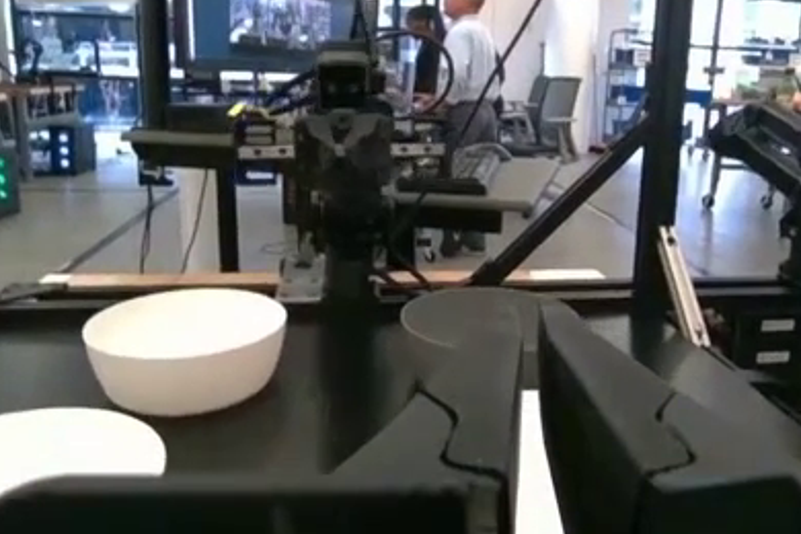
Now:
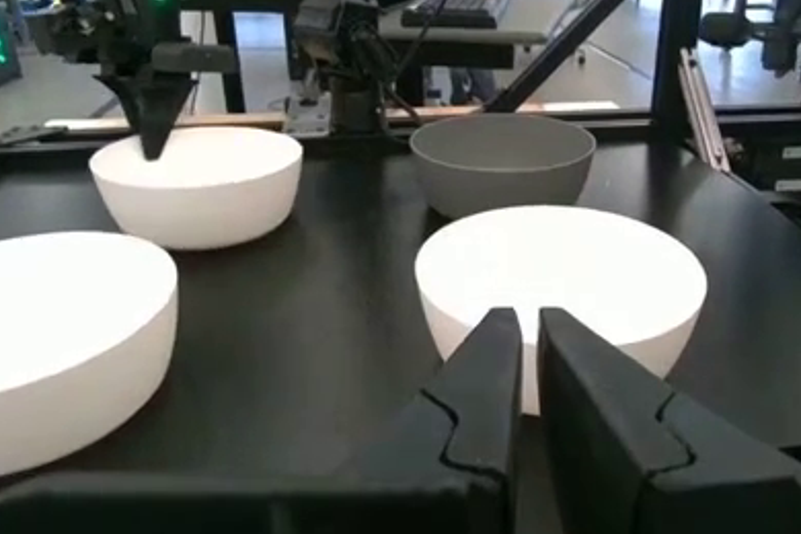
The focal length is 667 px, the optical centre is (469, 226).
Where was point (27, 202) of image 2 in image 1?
[17, 362]
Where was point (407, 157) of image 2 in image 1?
[397, 326]
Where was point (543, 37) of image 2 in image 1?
[529, 206]
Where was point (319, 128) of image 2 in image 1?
[312, 293]
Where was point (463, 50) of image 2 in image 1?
[454, 215]
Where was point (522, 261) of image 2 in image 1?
hidden
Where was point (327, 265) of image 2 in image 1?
[312, 443]
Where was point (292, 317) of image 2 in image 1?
hidden
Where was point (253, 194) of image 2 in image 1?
[237, 361]
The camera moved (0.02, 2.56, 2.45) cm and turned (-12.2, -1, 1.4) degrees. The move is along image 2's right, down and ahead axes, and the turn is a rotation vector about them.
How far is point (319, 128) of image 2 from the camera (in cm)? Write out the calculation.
Same point in image 1: (312, 293)
Lens distortion: small
With the camera's turn undone = (312, 293) rotated by (12.2, 1, -1.4) degrees = (324, 154)
Shift in y = 154 - 128 = 26 px
Pixels from centre = 154 - 226 = -72 px
Depth = (focal length * move down - pixels from centre * move ahead) / shift = (667 * 2.56 - (-72) * 2.45) / 26 = (1707.52 - (-176.4)) / 26 = 1883.92 / 26 = 72.5 cm
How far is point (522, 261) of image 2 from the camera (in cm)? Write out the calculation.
Same point in image 1: hidden, so can't triangulate
Depth by eye ≈ 43.1 cm
